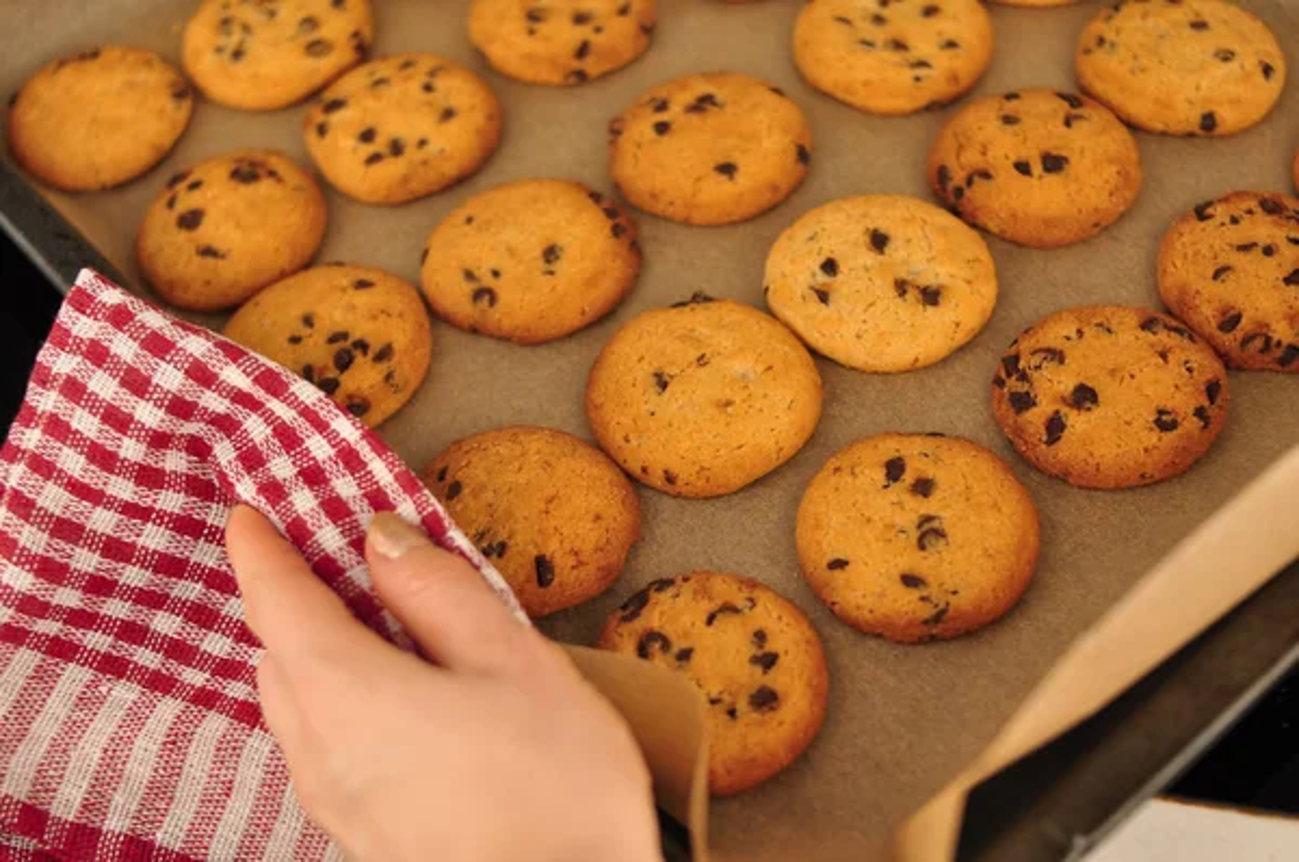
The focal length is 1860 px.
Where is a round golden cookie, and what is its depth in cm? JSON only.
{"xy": [916, 536], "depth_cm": 44.3}
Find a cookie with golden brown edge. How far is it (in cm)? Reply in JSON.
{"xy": [702, 397], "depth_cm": 46.9}
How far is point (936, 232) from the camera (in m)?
0.49
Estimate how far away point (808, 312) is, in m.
0.48
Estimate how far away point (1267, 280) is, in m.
0.47
